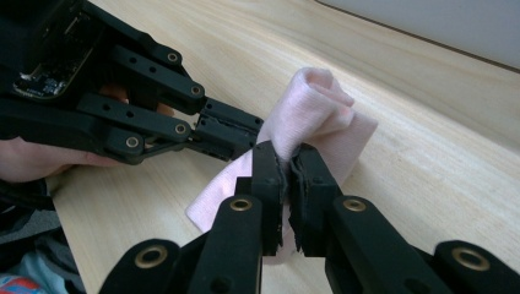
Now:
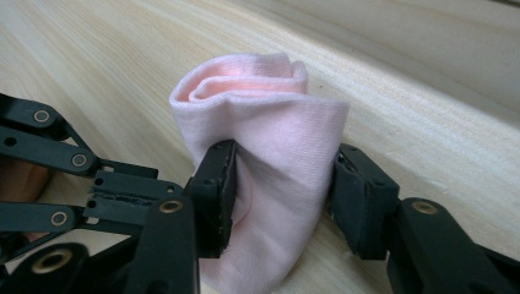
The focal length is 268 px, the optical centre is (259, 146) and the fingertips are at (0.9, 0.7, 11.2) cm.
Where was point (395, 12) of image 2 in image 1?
[408, 58]
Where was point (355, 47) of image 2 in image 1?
[378, 78]
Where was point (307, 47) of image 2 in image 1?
[344, 76]
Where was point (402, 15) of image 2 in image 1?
[413, 60]
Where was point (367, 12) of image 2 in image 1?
[388, 56]
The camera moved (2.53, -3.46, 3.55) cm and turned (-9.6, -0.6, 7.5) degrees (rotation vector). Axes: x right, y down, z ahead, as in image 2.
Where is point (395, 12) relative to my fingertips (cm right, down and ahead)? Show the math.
In image 1: (408, 58)
Lens distortion: small
Without the rotation = (408, 58) rotated by (9.6, 0.6, -7.5) degrees = (407, -17)
Shift in y = -17 − 12 = -29 px
Pixels from centre = -17 − 146 = -163 px
Depth = (focal length × move down − pixels from centre × move ahead) / shift = (268 × (-3.46) − (-163) × 3.55) / (-29) = (-927.28 − (-578.65)) / (-29) = -348.63 / (-29) = 12.0 cm
Right of the camera = (x − centre x) × depth / focal length = (395 − 259) × 12.0 / 268 = 6.1 cm
Down from the camera = (y − centre y) × depth / focal length = (12 − 146) × 12.0 / 268 = -6.0 cm
From the fingertips = (right, down, depth) − fingertips = (6.1, -6.0, 12.0) − (0.9, 0.7, 11.2) = (5.2, -6.7, 0.8) cm
Between the fingers? no
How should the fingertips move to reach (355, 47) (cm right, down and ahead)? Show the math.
In image 1: (378, 78)
Lens distortion: small
Without the rotation = (378, 78) rotated by (9.6, 0.6, -7.5) degrees = (376, 11)
Shift in y = 11 − 47 = -36 px
Pixels from centre = 11 − 146 = -135 px
Depth = (focal length × move down − pixels from centre × move ahead) / shift = (268 × (-3.46) − (-135) × 3.55) / (-36) = (-927.28 − (-479.25)) / (-36) = -448.03 / (-36) = 12.4 cm
Right of the camera = (x − centre x) × depth / focal length = (355 − 259) × 12.4 / 268 = 4.4 cm
Down from the camera = (y − centre y) × depth / focal length = (47 − 146) × 12.4 / 268 = -4.6 cm
From the fingertips = (right, down, depth) − fingertips = (4.4, -4.6, 12.4) − (0.9, 0.7, 11.2) = (3.5, -5.3, 1.2) cm
Between the fingers? no
